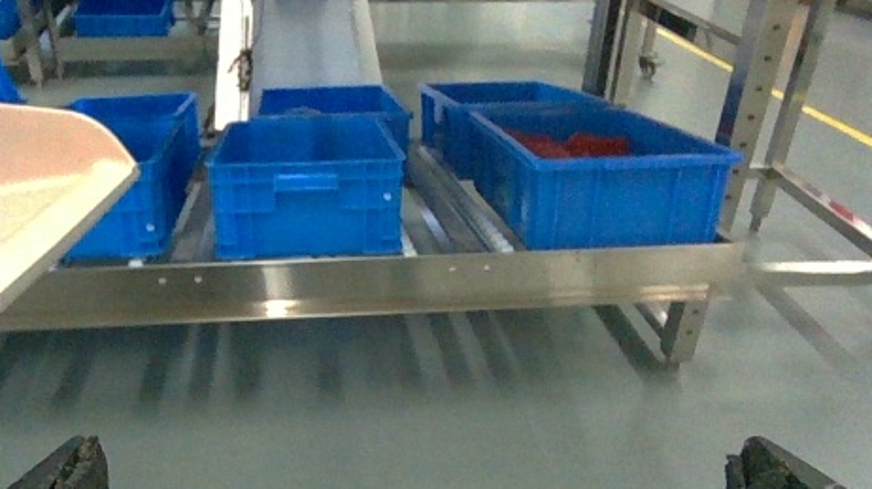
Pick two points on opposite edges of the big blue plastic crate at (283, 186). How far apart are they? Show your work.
Physical size ~ 30.7 cm
Edge pixels: (212, 188), (401, 183)
Size in pixels = sqrt((401 - 212)**2 + (188 - 183)**2) = 189 px
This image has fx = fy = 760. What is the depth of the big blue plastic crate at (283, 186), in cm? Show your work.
Depth = focal length * physical size / size in pixels = 760 * 30.7 / 189 = 123.4 cm
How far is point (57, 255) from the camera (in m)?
0.305
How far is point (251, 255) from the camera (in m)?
1.263
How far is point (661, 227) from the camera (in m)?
1.295
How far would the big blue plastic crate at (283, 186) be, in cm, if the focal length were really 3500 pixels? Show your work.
Depth = focal length * physical size / size in pixels = 3500 * 30.7 / 189 = 568.5 cm
